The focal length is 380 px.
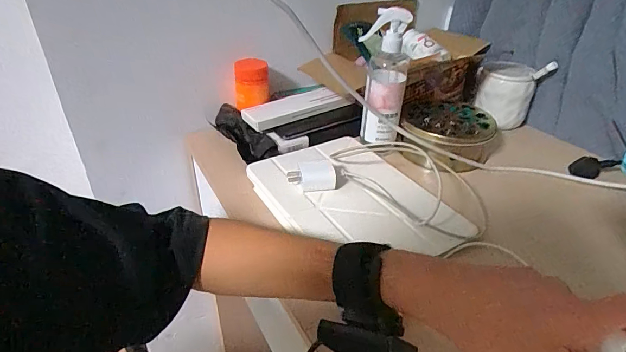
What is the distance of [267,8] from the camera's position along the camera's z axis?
0.465 m

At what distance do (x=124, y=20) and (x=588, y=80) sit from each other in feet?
2.404

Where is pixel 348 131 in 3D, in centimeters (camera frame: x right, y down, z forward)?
(5.6, -6.9, 59.9)

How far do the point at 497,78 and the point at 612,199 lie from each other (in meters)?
0.238

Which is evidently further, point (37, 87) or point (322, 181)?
point (37, 87)

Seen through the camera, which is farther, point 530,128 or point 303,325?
point 530,128

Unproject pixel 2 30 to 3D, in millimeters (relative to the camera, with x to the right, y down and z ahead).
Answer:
(-395, -185, 485)

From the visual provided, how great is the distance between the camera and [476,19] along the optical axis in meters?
0.724

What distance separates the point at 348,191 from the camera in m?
0.479

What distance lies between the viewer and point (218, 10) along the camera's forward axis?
493mm

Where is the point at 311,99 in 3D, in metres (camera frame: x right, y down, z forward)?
(-0.002, -0.123, 0.610)

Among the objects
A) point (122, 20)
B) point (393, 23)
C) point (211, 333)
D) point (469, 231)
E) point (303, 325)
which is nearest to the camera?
point (303, 325)

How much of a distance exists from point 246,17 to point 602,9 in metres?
0.480

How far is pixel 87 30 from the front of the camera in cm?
65.2

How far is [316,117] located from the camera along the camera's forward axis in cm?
59.4

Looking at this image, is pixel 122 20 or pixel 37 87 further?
pixel 122 20

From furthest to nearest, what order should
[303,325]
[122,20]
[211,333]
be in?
[211,333] → [122,20] → [303,325]

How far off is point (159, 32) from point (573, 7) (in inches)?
24.55

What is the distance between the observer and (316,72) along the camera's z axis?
64.5cm

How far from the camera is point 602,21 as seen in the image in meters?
0.519

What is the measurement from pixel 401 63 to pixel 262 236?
35.9 cm

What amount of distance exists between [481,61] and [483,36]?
0.154ft

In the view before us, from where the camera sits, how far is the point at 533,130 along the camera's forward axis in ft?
2.178
